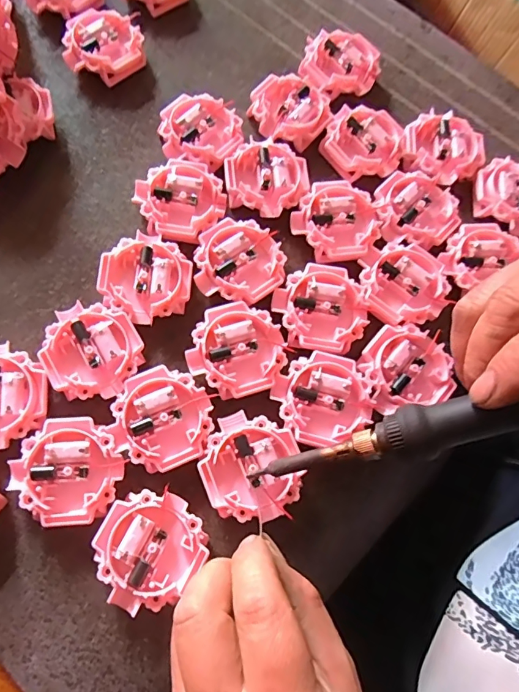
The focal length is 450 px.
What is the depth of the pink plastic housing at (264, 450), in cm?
23.1
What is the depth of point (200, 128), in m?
0.285
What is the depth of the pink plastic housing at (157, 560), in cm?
22.0
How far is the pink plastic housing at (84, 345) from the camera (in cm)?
24.6
